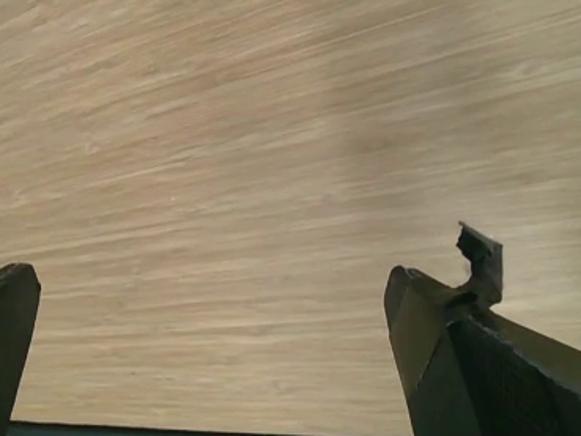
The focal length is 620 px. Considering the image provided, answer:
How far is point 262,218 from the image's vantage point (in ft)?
1.091

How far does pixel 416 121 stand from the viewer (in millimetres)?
290

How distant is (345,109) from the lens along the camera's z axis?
30.1cm

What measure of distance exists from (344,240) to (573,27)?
0.136 meters

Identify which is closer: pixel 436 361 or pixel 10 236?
pixel 436 361

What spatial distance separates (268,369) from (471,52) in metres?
0.198

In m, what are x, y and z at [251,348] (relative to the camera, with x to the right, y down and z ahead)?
(-0.023, 0.075, 0.355)

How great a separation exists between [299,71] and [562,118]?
11.8cm

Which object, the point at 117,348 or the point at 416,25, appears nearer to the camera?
the point at 416,25

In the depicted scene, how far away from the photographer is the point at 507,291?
0.291 m

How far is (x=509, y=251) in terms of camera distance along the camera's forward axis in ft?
0.942

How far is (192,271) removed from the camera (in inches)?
14.14

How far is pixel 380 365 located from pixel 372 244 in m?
0.065

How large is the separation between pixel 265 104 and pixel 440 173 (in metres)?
0.093

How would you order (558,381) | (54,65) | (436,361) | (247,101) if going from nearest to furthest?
(558,381)
(436,361)
(247,101)
(54,65)

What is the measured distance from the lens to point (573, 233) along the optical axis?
27.5cm

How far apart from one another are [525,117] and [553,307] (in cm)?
8.5

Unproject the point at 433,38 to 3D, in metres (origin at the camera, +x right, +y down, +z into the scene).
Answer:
(0.062, -0.079, 0.278)

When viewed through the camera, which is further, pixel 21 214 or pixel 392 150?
pixel 21 214

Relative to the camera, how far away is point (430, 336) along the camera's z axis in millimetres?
126

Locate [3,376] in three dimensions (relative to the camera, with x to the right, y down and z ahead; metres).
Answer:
(-0.060, 0.033, 0.123)

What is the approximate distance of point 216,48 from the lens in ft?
1.050

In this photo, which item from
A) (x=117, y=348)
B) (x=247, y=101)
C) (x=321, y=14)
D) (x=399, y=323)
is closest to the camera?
(x=399, y=323)
